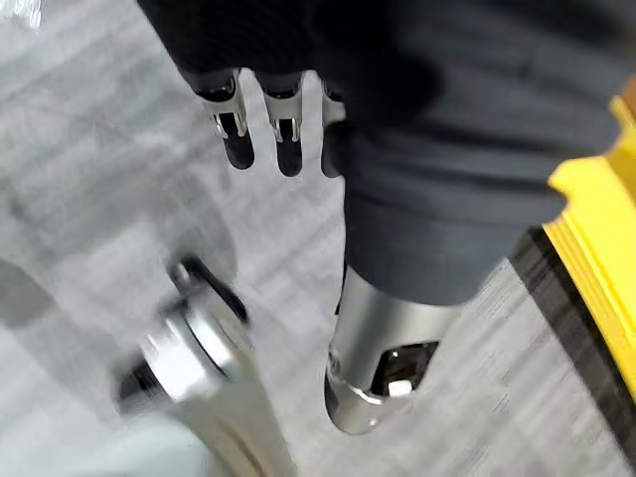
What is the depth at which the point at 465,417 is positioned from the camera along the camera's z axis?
0.657 m

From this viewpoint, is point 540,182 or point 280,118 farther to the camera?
point 280,118

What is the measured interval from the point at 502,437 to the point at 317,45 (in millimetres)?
876

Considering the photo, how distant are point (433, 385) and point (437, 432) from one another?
102 mm

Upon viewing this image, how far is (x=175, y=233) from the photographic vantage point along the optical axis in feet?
1.748

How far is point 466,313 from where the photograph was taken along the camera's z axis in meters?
0.658

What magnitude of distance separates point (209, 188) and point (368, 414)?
1.722 feet

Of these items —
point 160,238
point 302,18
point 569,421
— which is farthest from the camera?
point 569,421

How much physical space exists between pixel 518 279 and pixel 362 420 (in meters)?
0.733

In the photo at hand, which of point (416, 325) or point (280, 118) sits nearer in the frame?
point (416, 325)

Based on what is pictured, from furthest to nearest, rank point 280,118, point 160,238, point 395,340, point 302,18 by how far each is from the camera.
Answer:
point 160,238, point 280,118, point 395,340, point 302,18

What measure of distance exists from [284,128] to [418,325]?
0.123 meters

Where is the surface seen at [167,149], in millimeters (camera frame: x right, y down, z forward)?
(-286, -176, 544)

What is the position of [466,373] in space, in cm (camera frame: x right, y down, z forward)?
(30.7, 27.5, 65.8)

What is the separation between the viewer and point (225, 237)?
1.802ft

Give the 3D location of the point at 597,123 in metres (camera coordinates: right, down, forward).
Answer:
(0.050, -0.023, 0.055)

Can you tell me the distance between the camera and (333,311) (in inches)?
22.97

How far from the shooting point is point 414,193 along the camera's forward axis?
0.208ft

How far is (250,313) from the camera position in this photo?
1.771 ft

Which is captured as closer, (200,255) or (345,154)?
(345,154)

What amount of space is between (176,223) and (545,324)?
0.844 meters

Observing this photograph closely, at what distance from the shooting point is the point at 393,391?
0.329 feet

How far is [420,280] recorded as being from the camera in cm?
7.4
